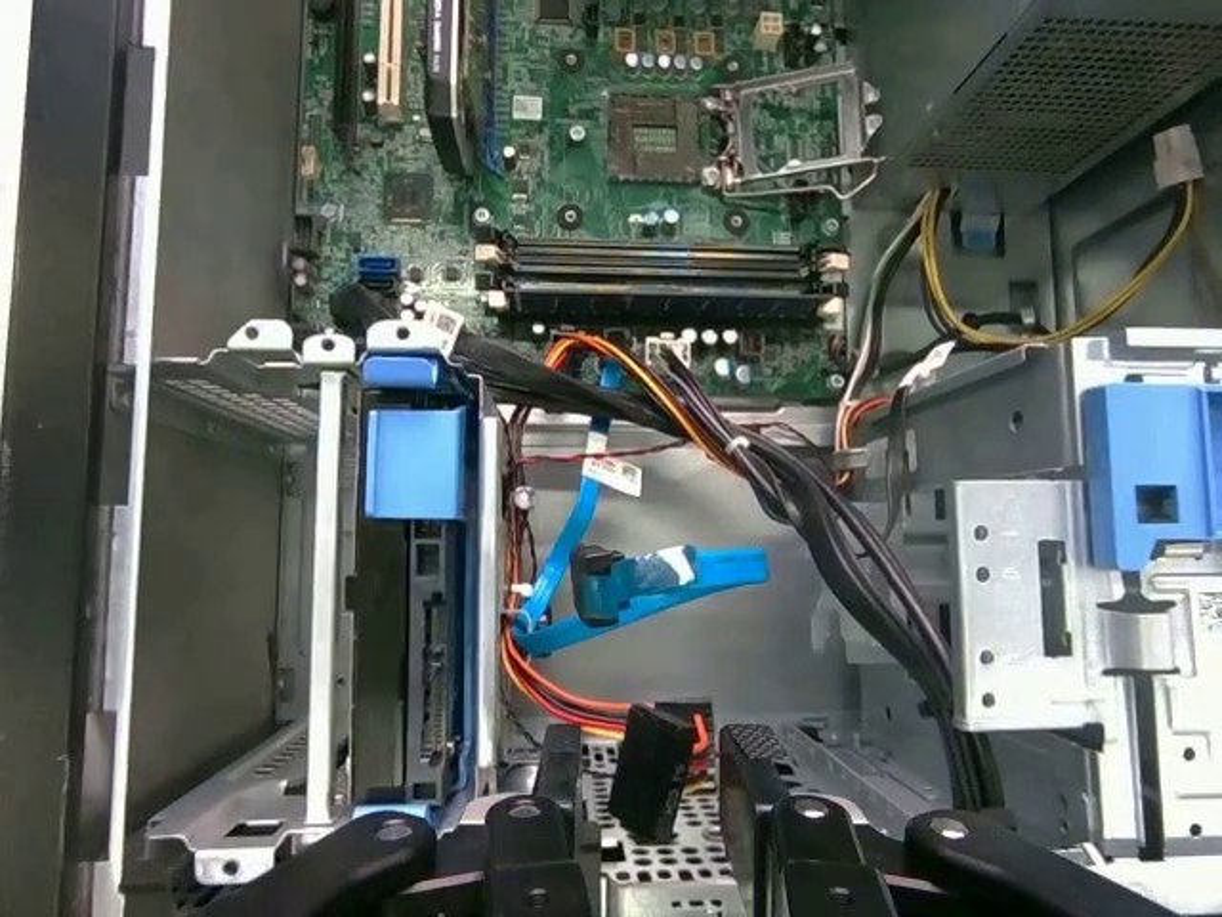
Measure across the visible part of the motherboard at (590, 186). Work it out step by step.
Actual size ≈ 24.1 cm
Endpoints: (301, 168), (842, 203)
Apparent size = √((842 - 301)² + (203 - 168)²) = 542 px
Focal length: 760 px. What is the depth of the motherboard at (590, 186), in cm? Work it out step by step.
Distance = focal length × actual size / apparent size = 760 × 24.1 / 542 = 33.8 cm
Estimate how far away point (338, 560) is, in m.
0.184
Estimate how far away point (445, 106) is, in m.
0.268
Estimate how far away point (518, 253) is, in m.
0.324
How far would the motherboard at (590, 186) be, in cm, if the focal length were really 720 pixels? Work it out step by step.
Distance = focal length × actual size / apparent size = 720 × 24.1 / 542 = 32.0 cm
